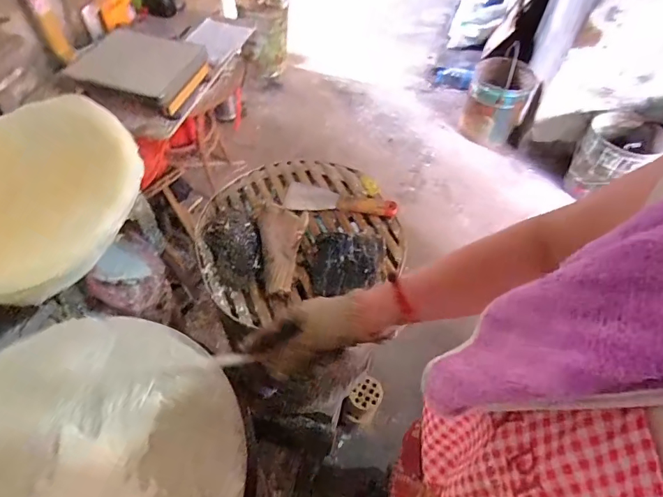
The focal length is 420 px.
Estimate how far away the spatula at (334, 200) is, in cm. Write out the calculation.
Endpoints: (285, 195), (397, 205)
Real span ≈ 21.5 cm
Apparent span = √((397 − 285)² + (205 − 195)²) = 112 px
Distance from the camera = focal length × real span / apparent span = 420 × 21.5 / 112 = 80.6 cm
